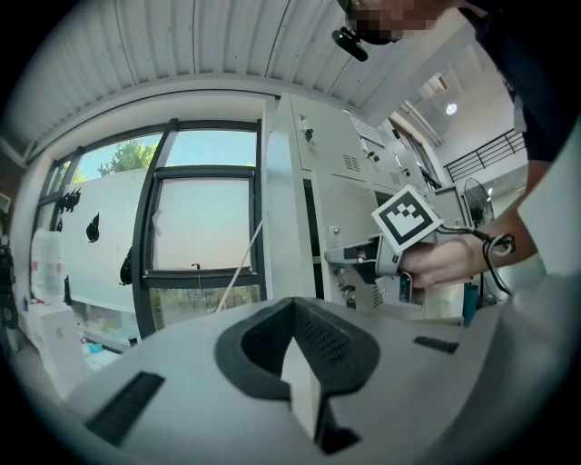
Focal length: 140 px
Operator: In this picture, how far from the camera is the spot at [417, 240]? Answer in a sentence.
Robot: Measured from the camera, the spot at [417, 240] is 12.7cm away.
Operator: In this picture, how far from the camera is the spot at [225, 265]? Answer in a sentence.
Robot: Measured from the camera, the spot at [225, 265] is 91.0cm away.
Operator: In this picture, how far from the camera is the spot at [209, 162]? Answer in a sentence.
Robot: Measured from the camera, the spot at [209, 162] is 104.1cm away.
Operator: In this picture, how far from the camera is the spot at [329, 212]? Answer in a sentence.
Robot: Measured from the camera, the spot at [329, 212] is 31.3cm away.
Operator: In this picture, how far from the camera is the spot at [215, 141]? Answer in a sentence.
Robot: Measured from the camera, the spot at [215, 141] is 110.6cm away.
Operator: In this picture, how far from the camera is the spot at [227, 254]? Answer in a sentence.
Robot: Measured from the camera, the spot at [227, 254] is 93.0cm away.
